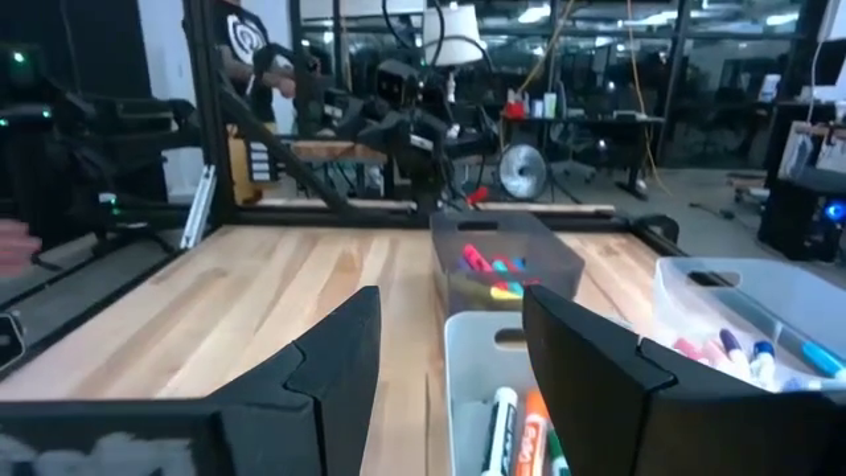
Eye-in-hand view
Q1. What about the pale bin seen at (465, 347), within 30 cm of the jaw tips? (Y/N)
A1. Y

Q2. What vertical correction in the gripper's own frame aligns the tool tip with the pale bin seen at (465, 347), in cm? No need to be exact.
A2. 14 down

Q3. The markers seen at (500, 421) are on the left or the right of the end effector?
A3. right

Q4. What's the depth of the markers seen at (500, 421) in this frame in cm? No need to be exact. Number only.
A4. 30

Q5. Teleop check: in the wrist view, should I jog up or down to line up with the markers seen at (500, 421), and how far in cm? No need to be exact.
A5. 17 down

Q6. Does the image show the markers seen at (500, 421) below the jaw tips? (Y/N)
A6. Y

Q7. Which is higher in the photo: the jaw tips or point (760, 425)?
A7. the jaw tips

